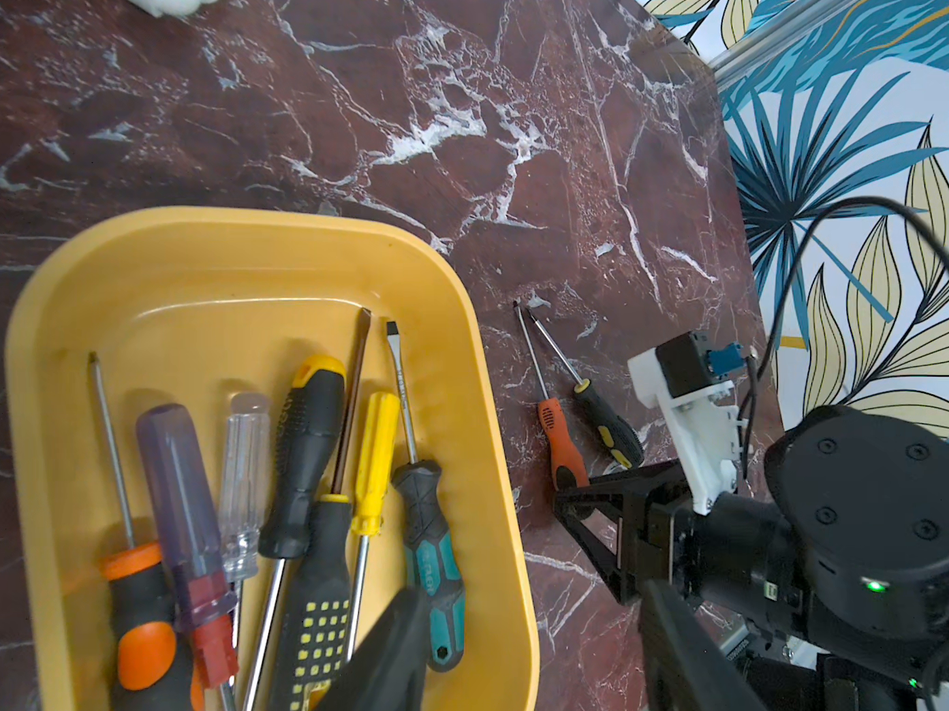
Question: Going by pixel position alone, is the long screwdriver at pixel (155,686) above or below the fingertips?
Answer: below

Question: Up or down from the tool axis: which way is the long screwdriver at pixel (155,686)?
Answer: down

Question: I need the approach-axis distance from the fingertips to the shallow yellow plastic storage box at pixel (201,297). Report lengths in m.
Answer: about 0.134m

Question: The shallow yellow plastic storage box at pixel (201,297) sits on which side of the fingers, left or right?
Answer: left

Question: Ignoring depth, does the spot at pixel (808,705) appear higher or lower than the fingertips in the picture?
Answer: lower

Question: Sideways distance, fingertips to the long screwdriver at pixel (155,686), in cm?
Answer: left 13.5cm

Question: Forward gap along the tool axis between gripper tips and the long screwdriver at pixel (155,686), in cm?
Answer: about 3.1cm

